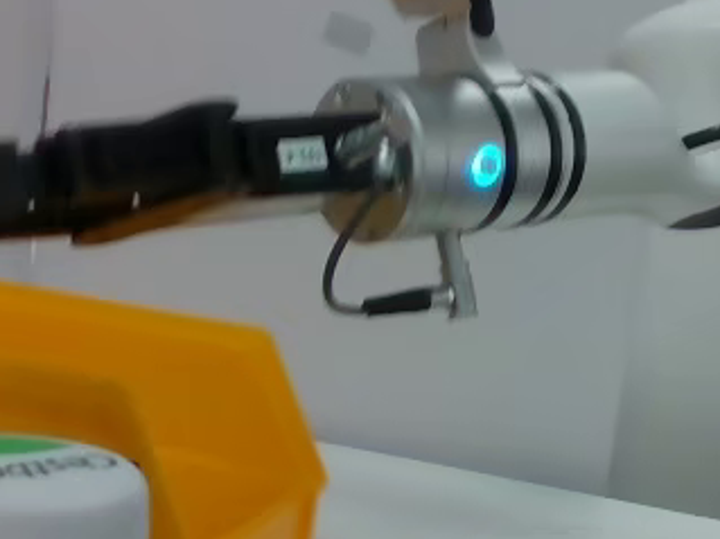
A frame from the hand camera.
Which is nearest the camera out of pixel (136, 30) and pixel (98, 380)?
Going with pixel (98, 380).
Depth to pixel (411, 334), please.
Around 89.0 cm.
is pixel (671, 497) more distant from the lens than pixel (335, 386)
Yep.
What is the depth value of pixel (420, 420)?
Roughly 89.5 cm.
